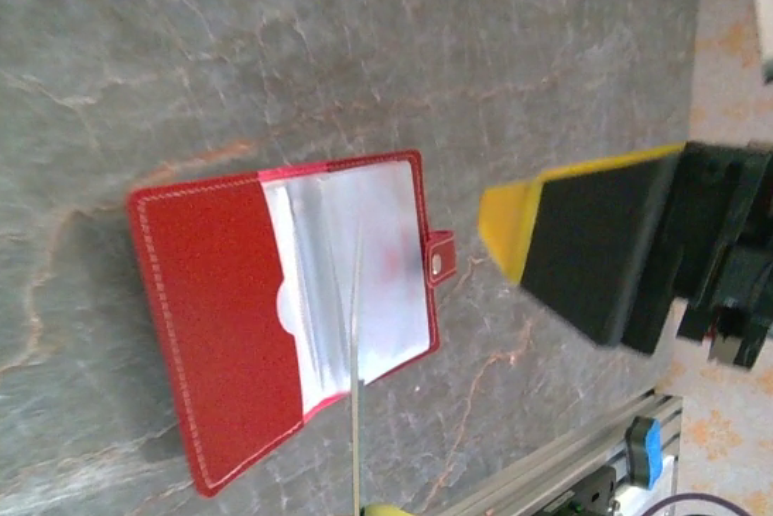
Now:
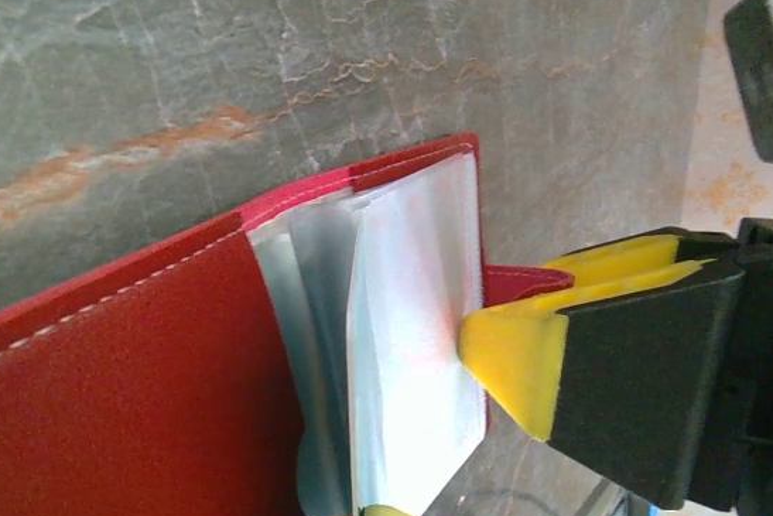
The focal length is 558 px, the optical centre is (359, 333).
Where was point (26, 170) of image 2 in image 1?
[152, 170]
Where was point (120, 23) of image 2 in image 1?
[188, 107]
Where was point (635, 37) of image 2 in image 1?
[583, 59]
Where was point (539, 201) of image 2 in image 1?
[477, 186]
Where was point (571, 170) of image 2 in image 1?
[513, 164]
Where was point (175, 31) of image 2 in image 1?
[212, 107]
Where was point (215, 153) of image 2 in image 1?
[232, 161]
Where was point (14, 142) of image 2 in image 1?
[148, 159]
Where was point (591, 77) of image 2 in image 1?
[528, 95]
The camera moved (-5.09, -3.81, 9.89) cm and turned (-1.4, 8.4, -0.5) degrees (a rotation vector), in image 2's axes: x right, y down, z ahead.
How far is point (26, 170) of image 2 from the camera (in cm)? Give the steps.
In image 1: (152, 170)
Lens distortion: small
Without the rotation = (152, 170) rotated by (1.4, -8.4, 0.5) degrees = (52, 141)
Parallax in y = 141 − 170 = -29 px
Pixels from centre = 141 − 333 = -192 px
Depth = (focal length × move down − pixels from centre × move ahead) ÷ parallax = (558 × (-3.81) − (-192) × 9.89) ÷ (-29) = (-2125.98 − (-1898.88)) ÷ (-29) = -227.1 ÷ (-29) = 7.8 cm
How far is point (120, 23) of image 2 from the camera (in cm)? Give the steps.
In image 1: (188, 107)
Lens distortion: small
Without the rotation = (188, 107) rotated by (1.4, -8.4, 0.5) degrees = (93, 75)
Parallax in y = 75 − 23 = 52 px
Pixels from centre = 75 − 333 = -258 px
Depth = (focal length × move down − pixels from centre × move ahead) ÷ parallax = (558 × (-3.81) − (-258) × 9.89) ÷ 52 = (-2125.98 − (-2551.62)) ÷ 52 = 425.64 ÷ 52 = 8.2 cm
